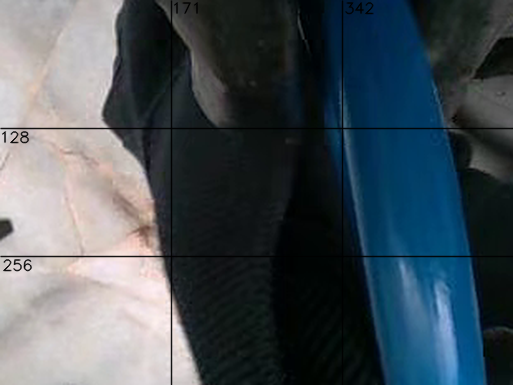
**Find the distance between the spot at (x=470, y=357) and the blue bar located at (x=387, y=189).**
1.8cm

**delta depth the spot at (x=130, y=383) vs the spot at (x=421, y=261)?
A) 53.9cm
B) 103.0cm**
B)

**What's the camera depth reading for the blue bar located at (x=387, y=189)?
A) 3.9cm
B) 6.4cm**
B)

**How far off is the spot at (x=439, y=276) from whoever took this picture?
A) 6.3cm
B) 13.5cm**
A)

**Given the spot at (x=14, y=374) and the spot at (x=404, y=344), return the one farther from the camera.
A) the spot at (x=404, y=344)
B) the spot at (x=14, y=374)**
B)

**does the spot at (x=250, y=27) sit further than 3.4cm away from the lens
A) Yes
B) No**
A)

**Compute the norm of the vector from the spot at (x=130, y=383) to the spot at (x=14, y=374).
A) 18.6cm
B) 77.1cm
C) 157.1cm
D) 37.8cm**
A)

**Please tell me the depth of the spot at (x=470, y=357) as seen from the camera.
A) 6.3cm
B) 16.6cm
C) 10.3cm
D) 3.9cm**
A)

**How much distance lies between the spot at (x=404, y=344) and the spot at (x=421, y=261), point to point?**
0.8cm

